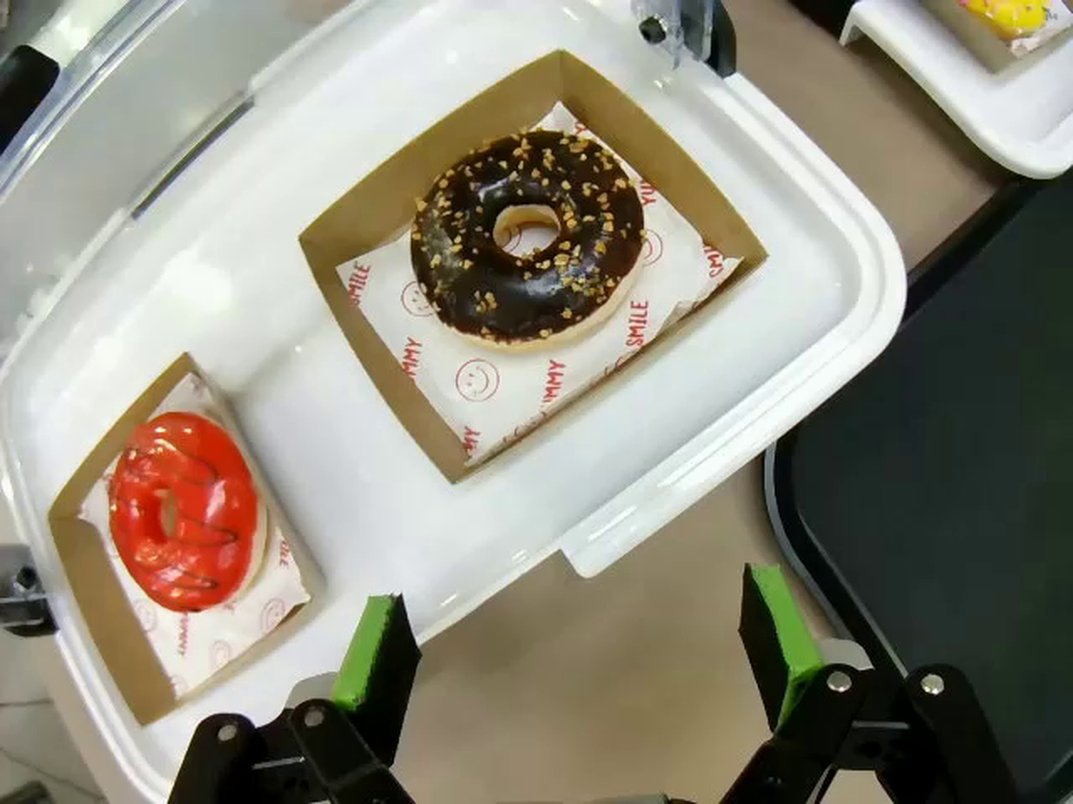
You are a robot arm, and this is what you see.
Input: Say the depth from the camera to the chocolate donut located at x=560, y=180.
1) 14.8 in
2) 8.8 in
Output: 2) 8.8 in
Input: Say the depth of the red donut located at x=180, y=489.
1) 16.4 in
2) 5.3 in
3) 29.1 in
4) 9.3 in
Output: 4) 9.3 in
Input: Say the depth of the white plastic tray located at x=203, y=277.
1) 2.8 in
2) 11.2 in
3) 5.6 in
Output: 2) 11.2 in
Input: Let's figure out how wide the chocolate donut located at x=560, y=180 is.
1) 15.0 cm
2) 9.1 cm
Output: 2) 9.1 cm
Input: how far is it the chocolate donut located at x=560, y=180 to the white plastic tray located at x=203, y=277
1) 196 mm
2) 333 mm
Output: 1) 196 mm
